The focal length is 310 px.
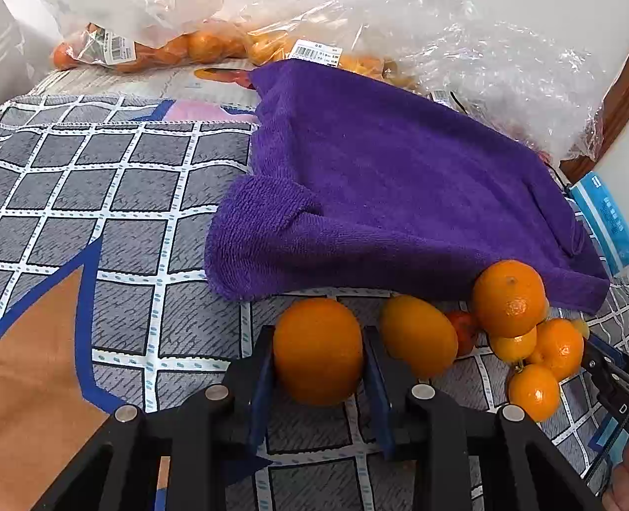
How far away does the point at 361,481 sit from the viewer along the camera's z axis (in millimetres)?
95

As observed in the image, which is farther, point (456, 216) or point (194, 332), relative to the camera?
point (456, 216)

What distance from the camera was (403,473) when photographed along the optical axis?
100 millimetres

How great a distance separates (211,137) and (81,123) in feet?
0.362

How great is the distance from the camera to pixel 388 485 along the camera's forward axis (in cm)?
9.6

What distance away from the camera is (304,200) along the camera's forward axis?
122mm

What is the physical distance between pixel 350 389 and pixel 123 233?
0.128m

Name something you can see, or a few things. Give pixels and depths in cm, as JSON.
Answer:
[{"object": "purple towel", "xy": [399, 189], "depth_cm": 20.9}, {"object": "checked cloth", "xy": [74, 189], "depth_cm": 13.7}, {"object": "large orange", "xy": [318, 349], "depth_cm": 9.3}]

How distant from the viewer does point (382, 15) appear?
27.0 centimetres

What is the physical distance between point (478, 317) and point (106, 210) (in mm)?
203

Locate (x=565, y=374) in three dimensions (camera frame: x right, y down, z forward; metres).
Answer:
(0.153, 0.073, 0.129)

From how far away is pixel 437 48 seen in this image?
0.286 m

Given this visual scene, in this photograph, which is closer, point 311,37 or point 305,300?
point 305,300

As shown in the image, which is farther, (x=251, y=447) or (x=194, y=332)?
(x=194, y=332)

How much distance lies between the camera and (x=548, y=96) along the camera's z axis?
256 millimetres

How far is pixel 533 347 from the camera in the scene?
0.456 feet

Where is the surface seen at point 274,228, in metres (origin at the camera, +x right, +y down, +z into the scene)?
(-0.015, -0.010, 0.113)

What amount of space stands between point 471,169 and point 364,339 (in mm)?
243
